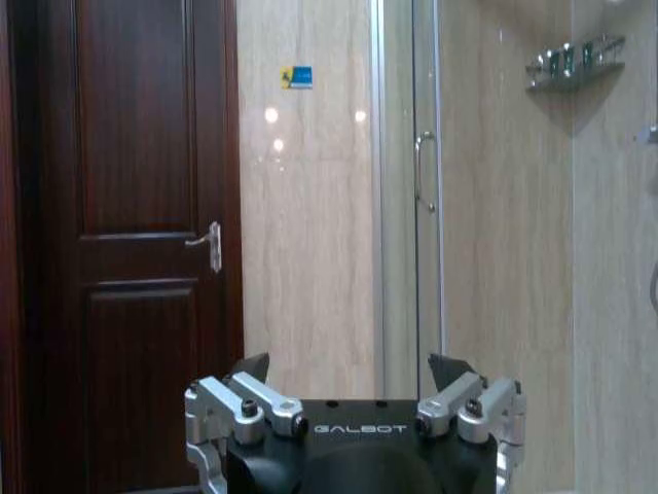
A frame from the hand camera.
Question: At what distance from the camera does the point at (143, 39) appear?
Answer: 1324 mm.

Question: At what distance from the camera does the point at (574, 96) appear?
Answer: 1434 mm.

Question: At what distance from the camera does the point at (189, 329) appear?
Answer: 1341 mm.

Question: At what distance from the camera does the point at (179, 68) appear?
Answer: 1340 mm.

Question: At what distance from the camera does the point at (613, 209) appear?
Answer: 1249 mm.

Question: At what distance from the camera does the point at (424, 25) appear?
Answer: 976 mm.

